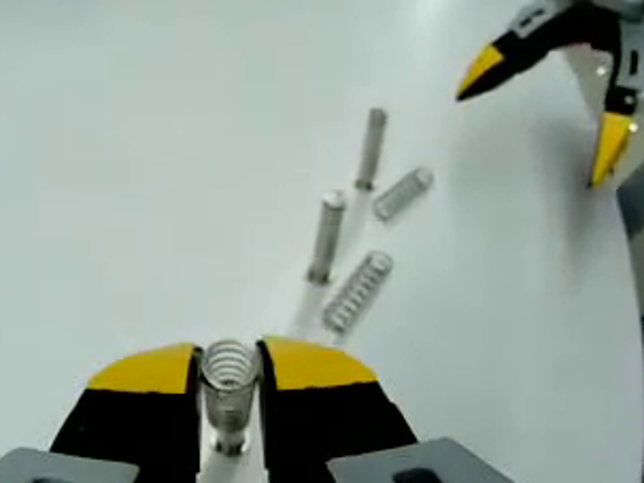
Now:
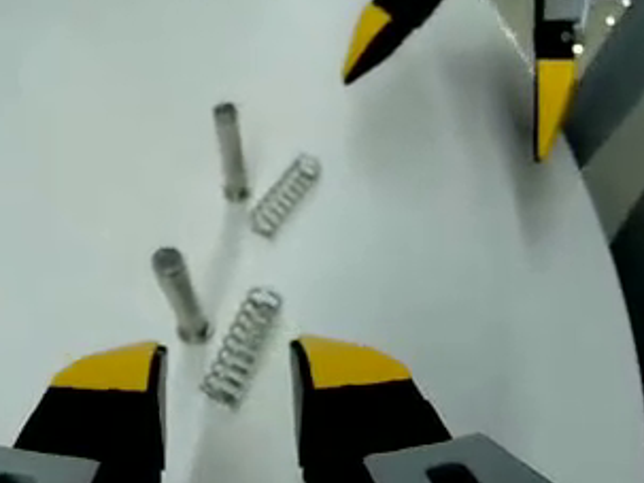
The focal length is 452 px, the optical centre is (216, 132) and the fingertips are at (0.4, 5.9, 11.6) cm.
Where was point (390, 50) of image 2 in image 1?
[498, 82]
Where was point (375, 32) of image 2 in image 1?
[489, 66]
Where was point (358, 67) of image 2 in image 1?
[470, 89]
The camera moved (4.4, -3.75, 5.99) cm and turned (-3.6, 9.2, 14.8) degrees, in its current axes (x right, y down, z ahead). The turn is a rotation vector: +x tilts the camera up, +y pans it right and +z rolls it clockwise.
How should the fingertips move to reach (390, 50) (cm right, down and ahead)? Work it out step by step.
Same point in image 1: (498, 82)
Lens distortion: too large to triangulate
Estimated depth ≈ 24.8 cm
Right of the camera ≈ 10.1 cm
Down from the camera ≈ -4.8 cm
Offset = (right, down, depth) - fingertips = (10.1, -4.8, 24.8) - (0.4, 5.9, 11.6) = (9.7, -10.7, 13.2) cm
Between the fingers? no
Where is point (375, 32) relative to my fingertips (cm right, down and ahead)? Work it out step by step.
Same point in image 1: (489, 66)
Lens distortion: too large to triangulate
Estimated depth ≈ 24.0 cm
Right of the camera ≈ 8.9 cm
Down from the camera ≈ -5.6 cm
Offset = (right, down, depth) - fingertips = (8.9, -5.6, 24.0) - (0.4, 5.9, 11.6) = (8.5, -11.5, 12.4) cm
Between the fingers? no
